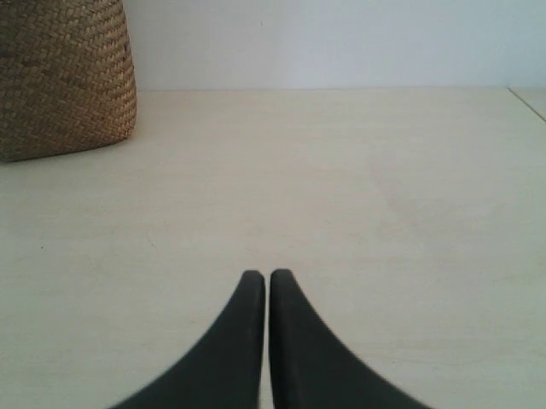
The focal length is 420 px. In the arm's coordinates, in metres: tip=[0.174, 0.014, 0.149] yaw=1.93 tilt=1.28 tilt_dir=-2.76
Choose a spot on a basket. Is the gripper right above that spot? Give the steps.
Basket: at (64, 77)
Spot straight below the gripper: below the image
Offset right in the image: about -0.220 m
Offset up in the image: about 0.352 m
Image right, in the arm's axes = (cos(yaw), sin(yaw)) = (cos(1.93), sin(1.93)) = (-0.352, 0.936)
Image up, in the arm's axes = (-sin(yaw), cos(yaw)) = (-0.936, -0.352)
Move = offset right * image right + offset up * image up = -0.220 * (-0.352, 0.936) + 0.352 * (-0.936, -0.352) = (-0.252, -0.330) m
New position = tip + move = (0.174, 0.014) + (-0.252, -0.330) = (-0.078, -0.316) m
Distance to move = sqrt((-0.252)^2 + (-0.330)^2) = 0.415 m
Lined up (within 0.02 m)? 0.415 >= 0.02, so no
